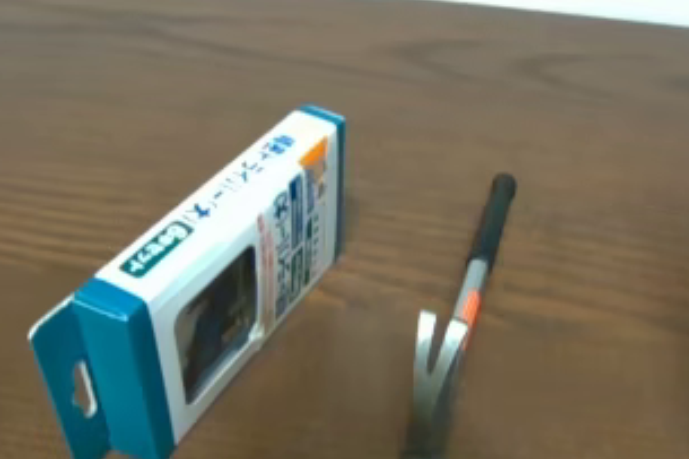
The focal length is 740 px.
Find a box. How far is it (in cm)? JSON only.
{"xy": [147, 342], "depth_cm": 22.6}
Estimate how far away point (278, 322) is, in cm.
31.3
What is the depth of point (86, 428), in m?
0.24
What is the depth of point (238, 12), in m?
0.56
